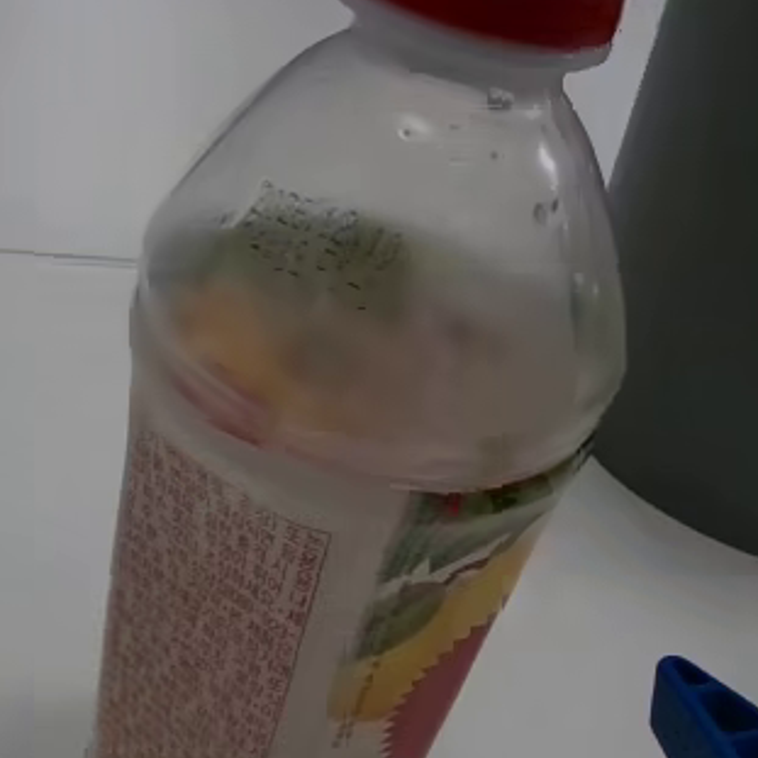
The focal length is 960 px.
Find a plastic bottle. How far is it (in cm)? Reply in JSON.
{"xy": [366, 357], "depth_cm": 10.7}
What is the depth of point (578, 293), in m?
0.11
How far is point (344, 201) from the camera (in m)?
0.10
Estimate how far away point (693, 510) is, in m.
0.34
